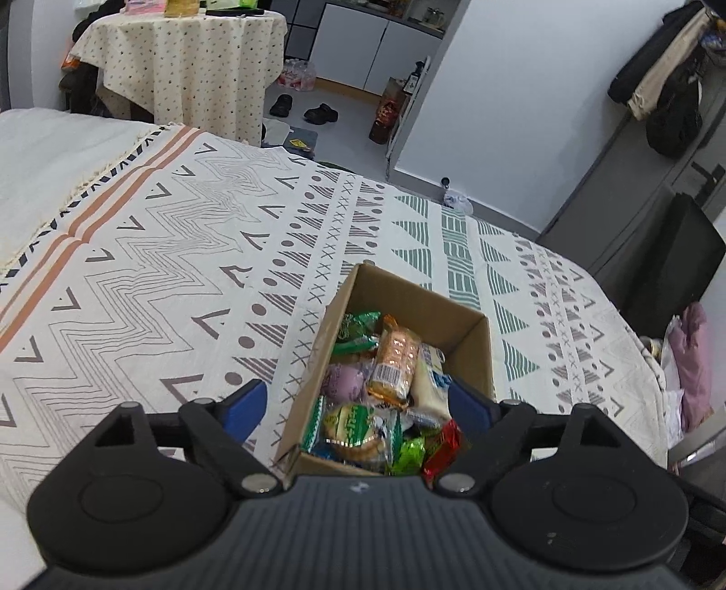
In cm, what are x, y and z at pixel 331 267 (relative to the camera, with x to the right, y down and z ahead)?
(-3.8, -4.9, 47.0)

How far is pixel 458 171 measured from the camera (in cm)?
152.2

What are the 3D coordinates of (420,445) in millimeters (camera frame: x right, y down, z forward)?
(55, 126, 276)

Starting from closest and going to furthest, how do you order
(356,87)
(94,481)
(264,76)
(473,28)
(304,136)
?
1. (94,481)
2. (264,76)
3. (473,28)
4. (304,136)
5. (356,87)

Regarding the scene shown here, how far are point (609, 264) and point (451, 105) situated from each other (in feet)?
3.19

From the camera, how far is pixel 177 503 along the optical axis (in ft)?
0.16

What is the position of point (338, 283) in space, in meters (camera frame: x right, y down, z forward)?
(-0.027, -0.025, 0.451)

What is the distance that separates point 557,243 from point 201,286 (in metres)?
1.73

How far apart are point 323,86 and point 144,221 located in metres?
2.41

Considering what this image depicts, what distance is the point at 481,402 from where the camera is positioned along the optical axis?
11.0 centimetres

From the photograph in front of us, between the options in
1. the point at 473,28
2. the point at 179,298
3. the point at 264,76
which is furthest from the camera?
the point at 473,28

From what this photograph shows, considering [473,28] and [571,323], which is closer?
[571,323]

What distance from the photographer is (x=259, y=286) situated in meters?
0.40

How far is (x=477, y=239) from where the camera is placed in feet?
2.07

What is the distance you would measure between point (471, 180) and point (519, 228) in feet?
1.30

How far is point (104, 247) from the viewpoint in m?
0.36

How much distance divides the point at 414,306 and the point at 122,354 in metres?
0.32

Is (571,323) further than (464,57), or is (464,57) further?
(464,57)

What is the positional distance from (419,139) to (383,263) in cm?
118.7

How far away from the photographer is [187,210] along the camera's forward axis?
45.4 cm

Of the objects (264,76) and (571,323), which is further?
(264,76)

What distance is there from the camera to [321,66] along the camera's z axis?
2.15 metres

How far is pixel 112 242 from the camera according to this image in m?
0.37
